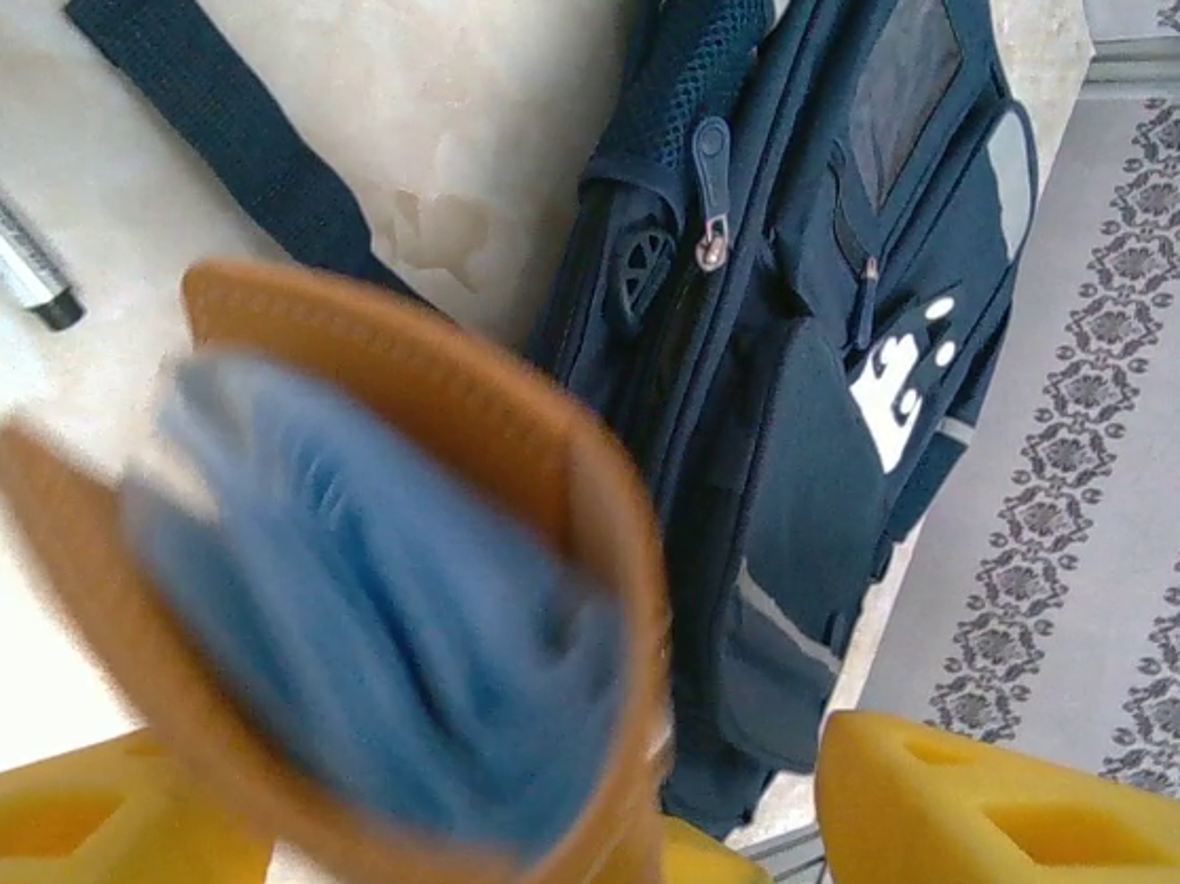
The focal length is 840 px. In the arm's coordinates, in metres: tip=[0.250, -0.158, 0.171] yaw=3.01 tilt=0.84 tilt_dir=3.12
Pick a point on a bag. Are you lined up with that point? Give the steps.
Bag: pixel (779, 305)
Where the gripper would land if lowered straight down: (44, 426)
Offset right in the image ~ 0.229 m
Offset up in the image ~ 0.003 m
Image right, in the arm's axes = (cos(yaw), sin(yaw)) = (cos(3.01), sin(3.01)) = (-0.991, 0.131)
Image up, in the arm's axes = (-sin(yaw), cos(yaw)) = (-0.131, -0.991)
Move = offset right * image right + offset up * image up = 0.229 * (-0.991, 0.131) + 0.003 * (-0.131, -0.991) = (-0.227, 0.027) m
New position = tip + move = (0.250, -0.158) + (-0.227, 0.027) = (0.023, -0.131) m
Length of the move = sqrt((-0.227)**2 + 0.027**2) = 0.229 m
Lined up (within 0.02 m)? 0.229 >= 0.02, so no
